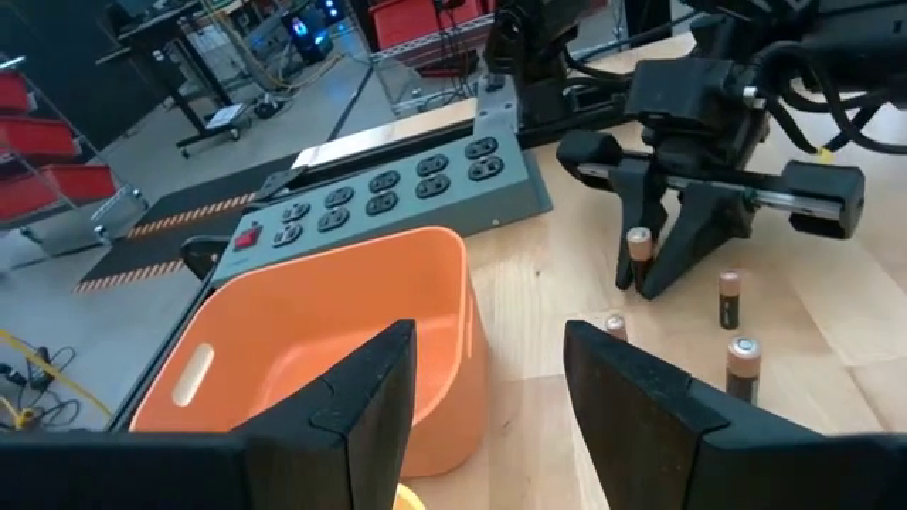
Relative to my fingertips, how far to the side is the orange bin seen at column 328, row 333?
A. right by 0.11 m
B. left by 0.11 m
-> B. left by 0.11 m
How far away along the pointing direction is the orange bin seen at column 328, row 333 from the gripper fingertips?
A. 0.23 m
B. 0.48 m
-> A. 0.23 m
